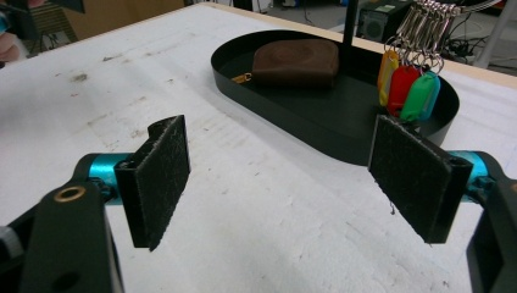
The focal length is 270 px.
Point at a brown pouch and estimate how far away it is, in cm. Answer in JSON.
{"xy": [296, 64], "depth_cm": 31.9}
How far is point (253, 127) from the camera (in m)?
0.281
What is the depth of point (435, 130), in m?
0.250
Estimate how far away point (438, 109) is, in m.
0.265
